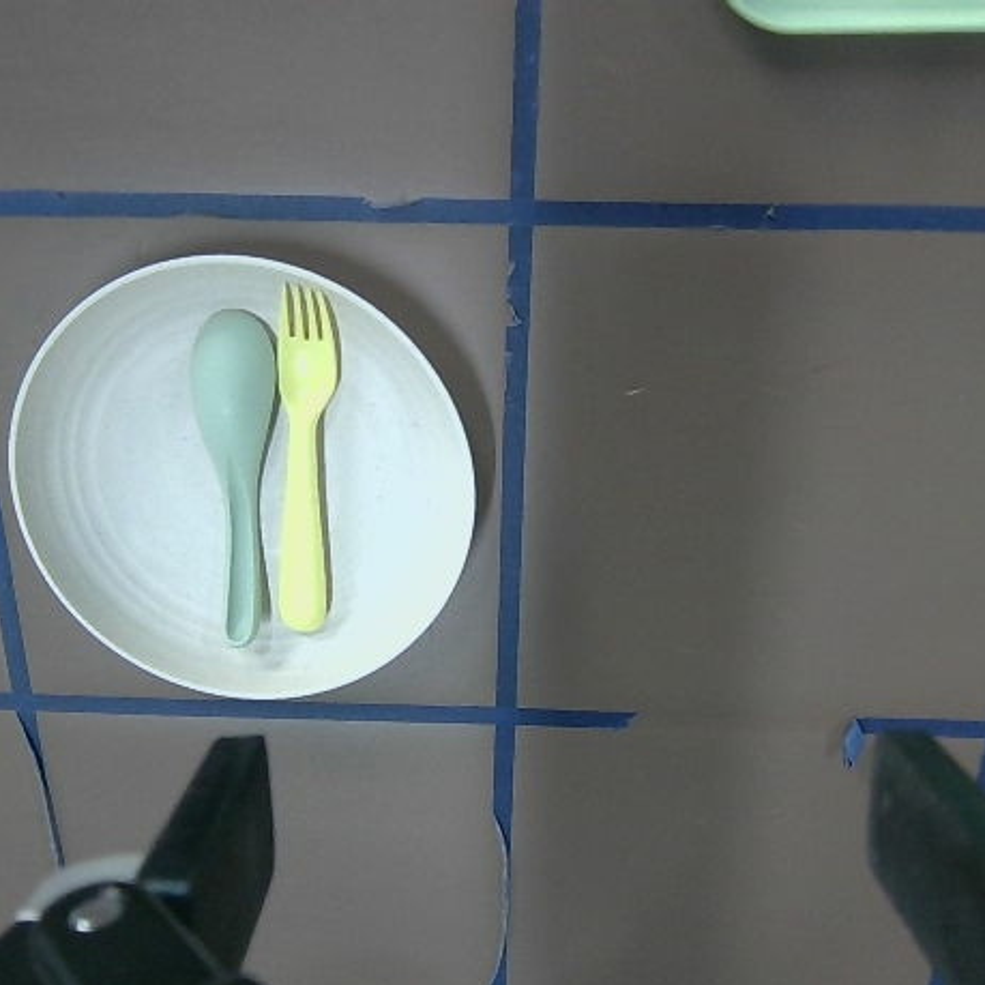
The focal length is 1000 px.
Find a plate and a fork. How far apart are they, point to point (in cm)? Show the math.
Plate: pixel (119, 503), depth ≈ 44.7 cm
Fork: pixel (310, 359), depth ≈ 41.1 cm
Offset across the image ≈ 10.9 cm
Depth offset = 44.7 - 41.1 = 3.6 cm
Total distance = sqrt(offset across the image^2 + depth offset^2) = sqrt(10.9^2 + 3.6^2) = 11.5 cm
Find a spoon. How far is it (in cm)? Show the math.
Position in the image: (232, 353)
Opposite edges: (233, 310), (233, 644)
Size in the image = 644 - 310 = 334 px
Physical size ≈ 14.9 cm
Depth = focal length * physical size / size in the image = 1000 * 14.9 / 334 = 44.6 cm
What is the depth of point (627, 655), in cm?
47.4
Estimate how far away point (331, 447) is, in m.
0.437
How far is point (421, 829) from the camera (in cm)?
51.4
